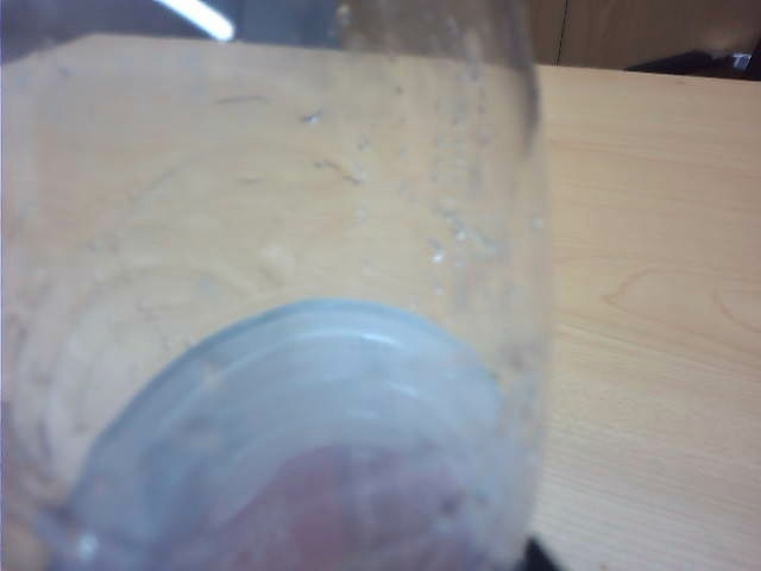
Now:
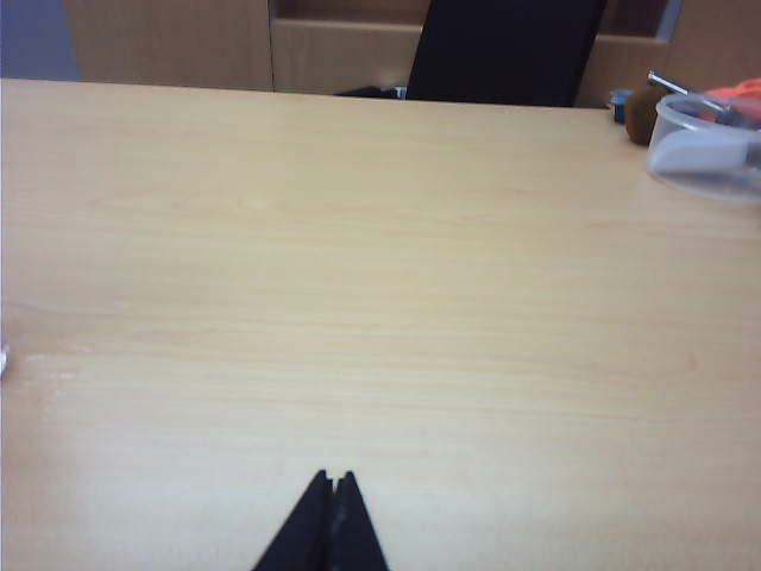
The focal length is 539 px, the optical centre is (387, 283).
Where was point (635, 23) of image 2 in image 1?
out of view
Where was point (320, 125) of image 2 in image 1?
[755, 135]
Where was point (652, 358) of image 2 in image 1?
out of view
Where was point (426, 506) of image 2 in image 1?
out of view
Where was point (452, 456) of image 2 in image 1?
out of view
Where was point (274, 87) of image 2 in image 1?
[562, 52]
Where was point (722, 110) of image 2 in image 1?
out of view
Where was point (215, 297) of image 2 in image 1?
out of view
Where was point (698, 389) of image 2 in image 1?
out of view
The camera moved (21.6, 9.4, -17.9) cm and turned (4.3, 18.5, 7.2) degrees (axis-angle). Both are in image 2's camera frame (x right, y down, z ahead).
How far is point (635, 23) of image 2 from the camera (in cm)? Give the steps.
In image 1: out of view, so can't triangulate
Estimated depth ≈ 142.3 cm
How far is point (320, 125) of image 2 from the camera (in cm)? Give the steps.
In image 1: (755, 135)
Lens distortion: small
With the camera's turn undone = (755, 135) rotated by (-4.3, -18.5, -7.2) degrees = (521, 167)
Shift in x = 521 − 320 = 201 px
Pixels from centre = 521 − 387 = 134 px
Depth = (focal length × move right − pixels from centre × move ahead) ÷ shift = (539 × 21.6 − 134 × (-17.9)) ÷ 201 = (11642.4 − (-2398.6)) ÷ 201 = 14041 ÷ 201 = 69.9 cm
